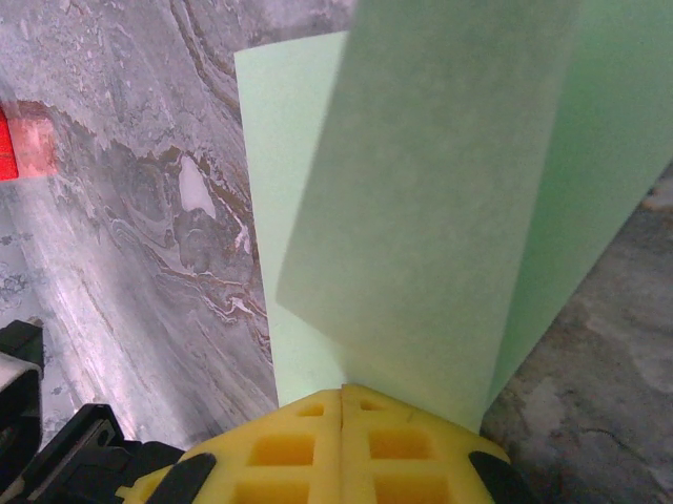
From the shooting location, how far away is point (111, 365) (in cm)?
29.8

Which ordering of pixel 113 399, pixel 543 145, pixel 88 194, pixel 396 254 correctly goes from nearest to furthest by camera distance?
pixel 543 145 → pixel 396 254 → pixel 88 194 → pixel 113 399

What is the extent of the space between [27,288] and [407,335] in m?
0.640

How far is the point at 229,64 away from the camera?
0.092 metres

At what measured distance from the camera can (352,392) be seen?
0.087 meters

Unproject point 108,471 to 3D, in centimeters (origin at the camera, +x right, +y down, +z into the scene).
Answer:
(-7.7, 7.4, 13.7)

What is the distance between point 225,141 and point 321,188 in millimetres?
37

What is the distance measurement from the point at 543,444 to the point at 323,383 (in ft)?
0.165

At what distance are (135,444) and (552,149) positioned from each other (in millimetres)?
194

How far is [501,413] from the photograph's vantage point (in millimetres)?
66

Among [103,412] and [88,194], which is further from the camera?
[88,194]

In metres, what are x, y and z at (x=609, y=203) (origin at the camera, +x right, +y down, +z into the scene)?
(0.031, -0.006, 0.047)

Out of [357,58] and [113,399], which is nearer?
[357,58]

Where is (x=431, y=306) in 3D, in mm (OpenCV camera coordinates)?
(16, 9, 69)

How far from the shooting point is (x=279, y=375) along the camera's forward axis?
0.113 metres

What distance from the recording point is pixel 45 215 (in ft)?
1.073

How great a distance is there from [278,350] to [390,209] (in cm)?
5.8

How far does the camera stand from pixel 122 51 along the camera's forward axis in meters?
0.132

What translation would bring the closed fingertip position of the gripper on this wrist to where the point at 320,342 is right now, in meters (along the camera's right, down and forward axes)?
(-0.005, -0.015, 0.001)

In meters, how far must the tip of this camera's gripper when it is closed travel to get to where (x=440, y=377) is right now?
0.030

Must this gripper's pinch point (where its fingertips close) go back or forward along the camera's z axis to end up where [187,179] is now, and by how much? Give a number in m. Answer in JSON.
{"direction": "forward", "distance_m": 0.030}

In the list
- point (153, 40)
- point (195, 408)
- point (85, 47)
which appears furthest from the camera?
point (195, 408)

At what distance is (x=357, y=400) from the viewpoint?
82 mm

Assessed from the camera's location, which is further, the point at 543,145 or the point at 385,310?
the point at 385,310

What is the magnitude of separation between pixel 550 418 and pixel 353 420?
3.2cm

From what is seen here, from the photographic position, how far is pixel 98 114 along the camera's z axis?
0.546 feet

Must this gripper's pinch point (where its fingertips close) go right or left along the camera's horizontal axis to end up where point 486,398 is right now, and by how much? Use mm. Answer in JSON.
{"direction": "right", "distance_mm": 23}
